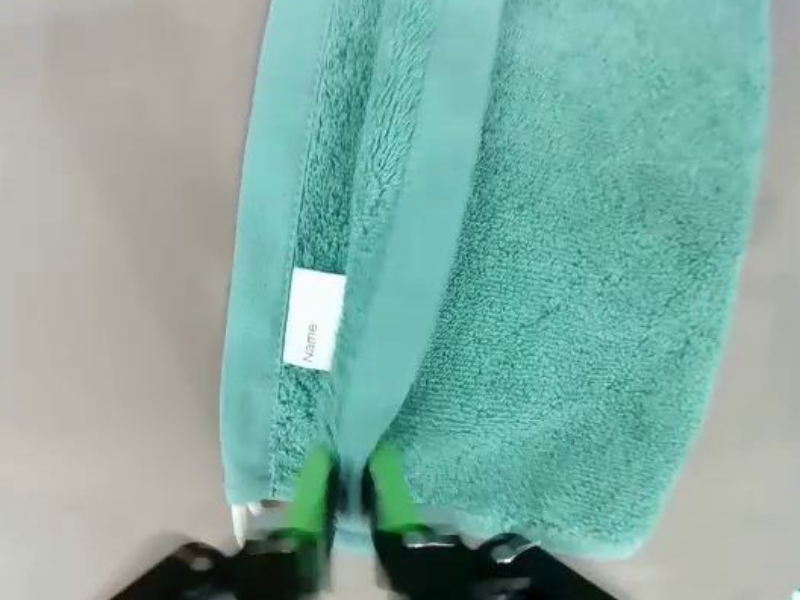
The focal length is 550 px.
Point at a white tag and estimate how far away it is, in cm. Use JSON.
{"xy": [314, 315], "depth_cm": 17.1}
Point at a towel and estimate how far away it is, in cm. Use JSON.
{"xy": [512, 144], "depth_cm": 14.8}
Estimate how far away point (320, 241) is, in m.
0.165
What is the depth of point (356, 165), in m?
0.154
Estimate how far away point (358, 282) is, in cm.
16.0
